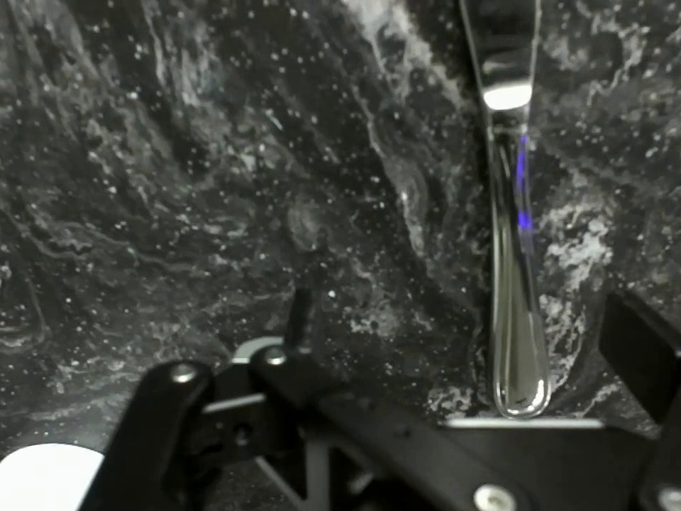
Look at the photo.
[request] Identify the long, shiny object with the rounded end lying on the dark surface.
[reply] It is a metal table knife.
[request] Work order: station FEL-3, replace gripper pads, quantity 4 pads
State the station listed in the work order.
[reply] The station listed is FEL-3.
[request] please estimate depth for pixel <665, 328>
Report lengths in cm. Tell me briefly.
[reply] Roughly 12.9 centimeters from the viewpoint.
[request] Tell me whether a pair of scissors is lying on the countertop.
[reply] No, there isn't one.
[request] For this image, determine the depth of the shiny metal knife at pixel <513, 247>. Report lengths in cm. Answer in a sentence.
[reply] It's roughly 16.0 centimeters from the lens.
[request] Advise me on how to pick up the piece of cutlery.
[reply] Grip it by the handle, across its narrow sides.
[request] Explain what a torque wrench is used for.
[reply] A torque wrench is used to tighten a bolt or nut to a set torque.
